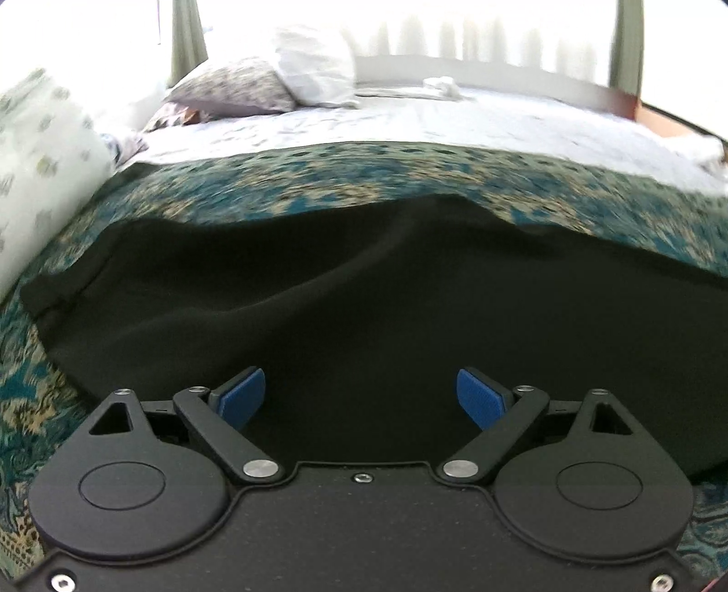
Operator: What depth does the camera see the spot at column 352, row 89 at?
[1] 0.911 m [2] 1.572 m
Robot: 1
Operator: Is the spot at column 427, row 114 at less than 0.3 m from the camera?
[1] Yes [2] No
Robot: 2
Operator: Distance of the spot at column 581, row 194 from the lens?
[1] 0.187 m [2] 0.375 m
Robot: 2
Operator: The spot at column 164, row 273 farther than the spot at column 339, row 455 by?
[1] 0.038 m [2] 0.060 m [3] 0.151 m [4] 0.095 m
Robot: 4
